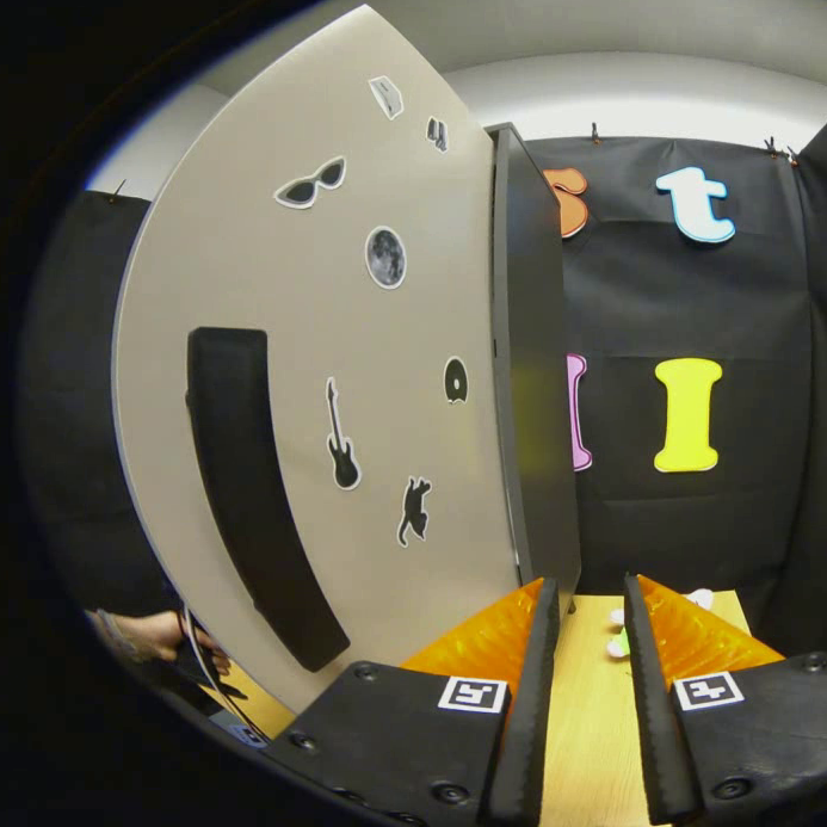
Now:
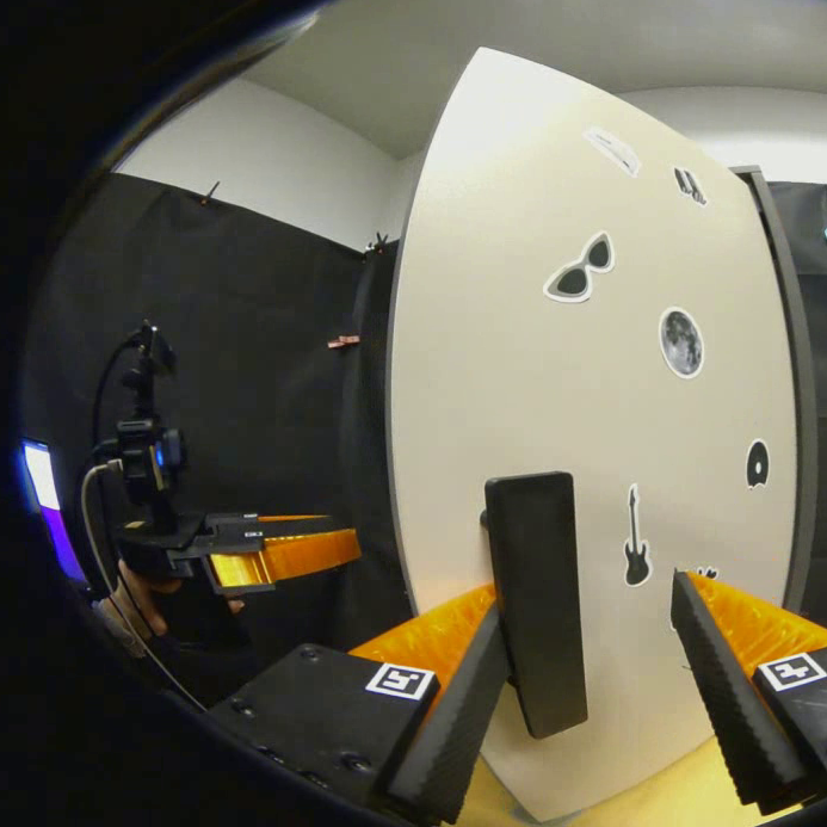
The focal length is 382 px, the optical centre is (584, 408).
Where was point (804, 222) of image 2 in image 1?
[636, 172]
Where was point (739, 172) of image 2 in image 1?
[489, 125]
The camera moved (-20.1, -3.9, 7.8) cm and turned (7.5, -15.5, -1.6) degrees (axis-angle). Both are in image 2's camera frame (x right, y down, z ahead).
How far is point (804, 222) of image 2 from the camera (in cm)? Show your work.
Same point in image 1: (636, 172)
Lens distortion: too large to triangulate
Estimated depth ≈ 82.0 cm
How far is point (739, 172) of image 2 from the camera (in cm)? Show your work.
Same point in image 1: (489, 125)
Lens distortion: too large to triangulate
Estimated depth ≈ 37.5 cm
